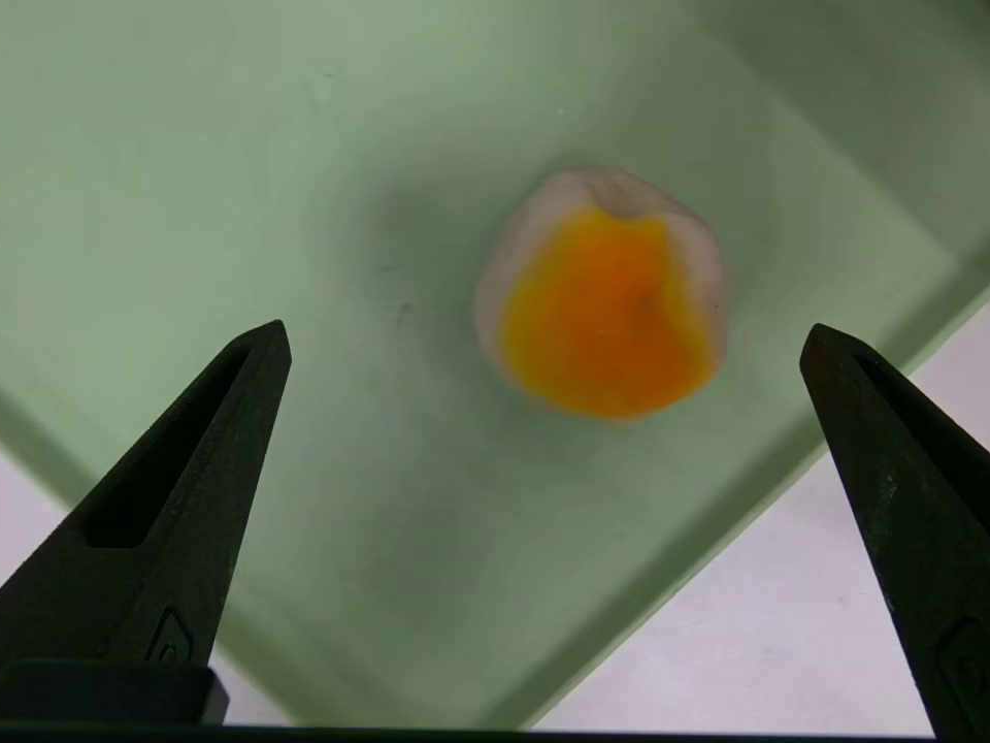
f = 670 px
Q1. Is the orange-and-white bun at pixel (600, 295) nearer to the camera than the tray at pixel (133, 176), or the other way round?
A1. the orange-and-white bun

Q2. For a two-finger grasp, how wide is the yellow yolk at pixel (605, 344) (cm)?
A2. 4.5 cm

Q3. Find the true width of the orange-and-white bun at pixel (600, 295). [cm]
A3. 6.2 cm

